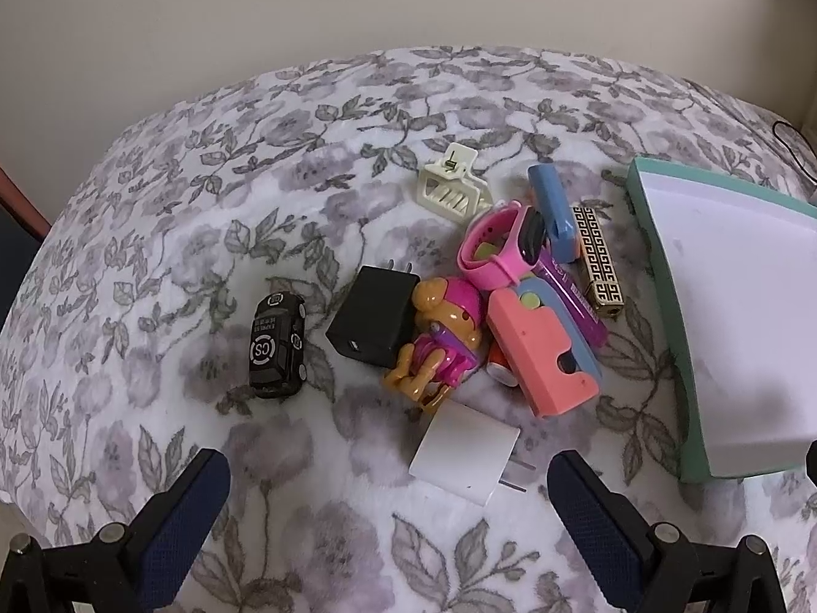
Q: To set a block down between the black toy car seen at x=277, y=373 and the pink watch seen at x=488, y=268 in the image, which side of the pink watch seen at x=488, y=268 should it go on, right or left?
A: left
Q: Which direction should the pink watch seen at x=488, y=268 be nudged, left or right, to bring it sideways toward the black toy car seen at x=277, y=373 in the picture?
A: left
Q: Were the photo printed and hung upside down on a wall, which of the pink watch seen at x=488, y=268 or the black toy car seen at x=277, y=373 would be seen nearer the floor?
A: the pink watch
